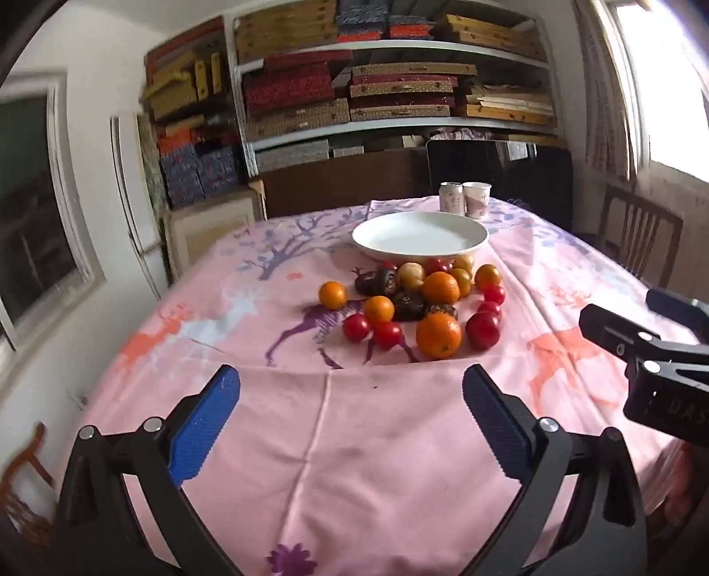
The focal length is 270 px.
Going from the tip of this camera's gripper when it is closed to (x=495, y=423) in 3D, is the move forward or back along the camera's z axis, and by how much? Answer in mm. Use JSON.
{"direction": "back", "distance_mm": 56}

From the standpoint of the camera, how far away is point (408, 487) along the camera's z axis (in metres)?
0.149

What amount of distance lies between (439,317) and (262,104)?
4.355ft

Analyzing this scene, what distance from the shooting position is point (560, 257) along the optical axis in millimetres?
382

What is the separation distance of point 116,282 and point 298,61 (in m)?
1.381

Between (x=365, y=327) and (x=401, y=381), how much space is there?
0.080 m

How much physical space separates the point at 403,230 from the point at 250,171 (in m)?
1.106

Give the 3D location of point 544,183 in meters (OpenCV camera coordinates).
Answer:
(1.104, -0.617, 1.176)

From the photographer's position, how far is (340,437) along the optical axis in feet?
0.651

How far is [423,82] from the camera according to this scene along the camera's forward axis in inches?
41.32

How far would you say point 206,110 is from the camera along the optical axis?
1.280 metres

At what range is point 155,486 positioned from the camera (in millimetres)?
37

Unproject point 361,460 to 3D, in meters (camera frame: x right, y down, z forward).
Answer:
(0.008, 0.126, 0.176)

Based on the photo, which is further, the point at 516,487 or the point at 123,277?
the point at 123,277

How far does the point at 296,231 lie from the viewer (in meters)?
0.693

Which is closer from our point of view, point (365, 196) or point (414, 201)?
point (414, 201)

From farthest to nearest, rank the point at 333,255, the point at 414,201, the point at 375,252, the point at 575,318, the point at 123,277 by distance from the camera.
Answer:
the point at 123,277 → the point at 414,201 → the point at 333,255 → the point at 375,252 → the point at 575,318

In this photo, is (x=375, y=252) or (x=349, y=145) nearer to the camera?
(x=375, y=252)

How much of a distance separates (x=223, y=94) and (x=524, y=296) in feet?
5.673

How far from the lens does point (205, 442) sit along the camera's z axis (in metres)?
0.070

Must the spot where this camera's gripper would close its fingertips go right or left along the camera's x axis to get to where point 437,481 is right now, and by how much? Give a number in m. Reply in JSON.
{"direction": "right", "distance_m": 0.060}

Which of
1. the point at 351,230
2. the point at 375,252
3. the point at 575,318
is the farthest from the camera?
the point at 351,230

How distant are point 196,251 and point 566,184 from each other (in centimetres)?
219.6

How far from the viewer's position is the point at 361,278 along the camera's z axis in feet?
1.257

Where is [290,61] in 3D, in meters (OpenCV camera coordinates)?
(-0.277, -1.063, 0.902)

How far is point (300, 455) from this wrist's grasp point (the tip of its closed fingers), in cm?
11.6

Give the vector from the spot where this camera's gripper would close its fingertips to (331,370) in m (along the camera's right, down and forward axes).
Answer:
(-0.019, 0.044, 0.137)
